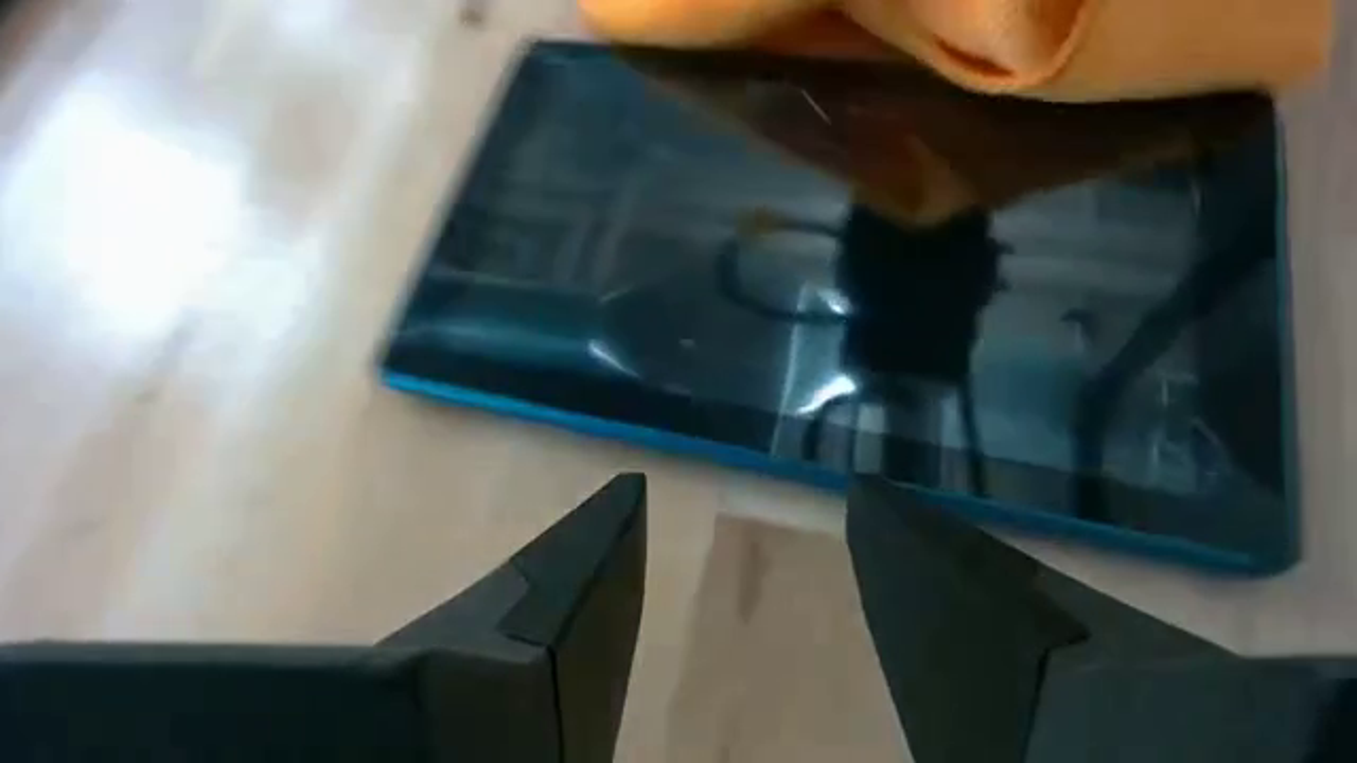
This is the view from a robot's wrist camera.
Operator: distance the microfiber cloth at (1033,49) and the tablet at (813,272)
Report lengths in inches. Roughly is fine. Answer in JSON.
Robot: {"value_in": 3}
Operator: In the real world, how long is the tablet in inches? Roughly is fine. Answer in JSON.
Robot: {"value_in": 8}
